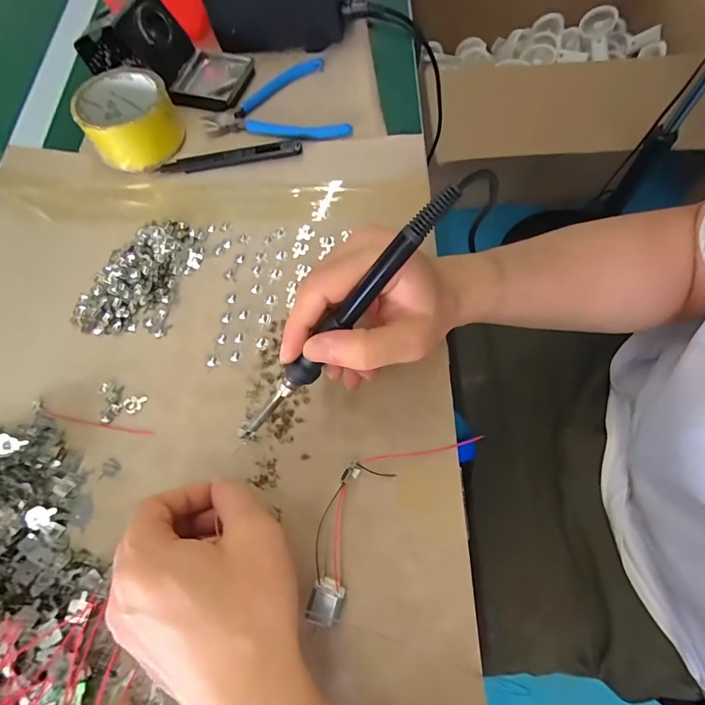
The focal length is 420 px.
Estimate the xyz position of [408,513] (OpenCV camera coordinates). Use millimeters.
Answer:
(37, 107, 277)

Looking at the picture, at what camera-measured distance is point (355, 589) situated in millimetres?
261

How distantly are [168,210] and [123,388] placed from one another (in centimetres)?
17.2

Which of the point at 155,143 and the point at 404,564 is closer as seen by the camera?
the point at 404,564

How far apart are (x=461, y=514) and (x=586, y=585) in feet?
0.617

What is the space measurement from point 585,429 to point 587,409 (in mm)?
22

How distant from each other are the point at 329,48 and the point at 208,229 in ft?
0.867

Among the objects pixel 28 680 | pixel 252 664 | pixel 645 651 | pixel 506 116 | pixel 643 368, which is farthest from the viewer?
pixel 506 116

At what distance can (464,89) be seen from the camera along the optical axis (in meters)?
1.270

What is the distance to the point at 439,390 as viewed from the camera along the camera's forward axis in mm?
305

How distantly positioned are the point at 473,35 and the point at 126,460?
1.586 meters

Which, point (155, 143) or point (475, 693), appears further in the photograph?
point (155, 143)

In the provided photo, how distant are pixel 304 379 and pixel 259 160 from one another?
0.252m

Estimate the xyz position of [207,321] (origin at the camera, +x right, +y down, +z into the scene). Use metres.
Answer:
(-0.119, -0.025, 0.343)

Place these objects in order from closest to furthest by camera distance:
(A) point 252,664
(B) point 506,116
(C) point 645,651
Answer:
(A) point 252,664 → (C) point 645,651 → (B) point 506,116

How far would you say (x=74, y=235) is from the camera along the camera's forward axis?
1.250 feet

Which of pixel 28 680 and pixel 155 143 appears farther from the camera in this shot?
pixel 155 143

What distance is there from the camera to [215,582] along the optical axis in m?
0.191

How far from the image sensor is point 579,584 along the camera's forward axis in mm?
365

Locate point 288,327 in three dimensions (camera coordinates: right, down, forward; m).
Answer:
(-0.037, -0.014, 0.241)

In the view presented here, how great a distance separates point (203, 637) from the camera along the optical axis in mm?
184

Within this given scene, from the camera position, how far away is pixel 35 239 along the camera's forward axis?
376 millimetres

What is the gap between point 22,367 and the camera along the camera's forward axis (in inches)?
13.15
